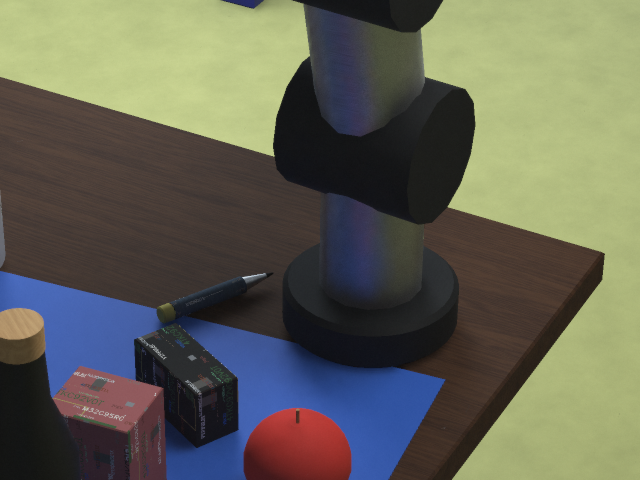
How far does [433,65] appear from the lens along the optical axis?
3387 millimetres

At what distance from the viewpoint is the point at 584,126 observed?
3.238m

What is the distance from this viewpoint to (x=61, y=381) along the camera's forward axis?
1552 mm

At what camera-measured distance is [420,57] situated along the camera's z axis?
1.474 m

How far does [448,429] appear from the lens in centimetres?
151.3

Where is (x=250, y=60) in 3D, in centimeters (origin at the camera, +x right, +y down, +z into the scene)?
(-10.8, -27.8, 339.4)

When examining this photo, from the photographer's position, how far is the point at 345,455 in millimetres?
1414

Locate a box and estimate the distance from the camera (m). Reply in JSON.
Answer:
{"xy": [189, 384], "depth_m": 1.475}

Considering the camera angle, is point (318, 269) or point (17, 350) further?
point (318, 269)

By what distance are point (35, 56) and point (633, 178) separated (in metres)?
0.952

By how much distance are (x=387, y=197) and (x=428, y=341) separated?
132 millimetres

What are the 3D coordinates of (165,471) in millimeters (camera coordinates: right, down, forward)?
(-102, 153, 1446)

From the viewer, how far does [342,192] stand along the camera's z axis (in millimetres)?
1516

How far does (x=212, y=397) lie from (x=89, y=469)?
11.4 cm

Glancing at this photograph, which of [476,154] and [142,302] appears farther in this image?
[476,154]

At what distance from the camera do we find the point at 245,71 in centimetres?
336.5

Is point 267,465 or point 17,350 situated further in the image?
point 267,465

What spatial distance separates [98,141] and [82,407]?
47.7cm
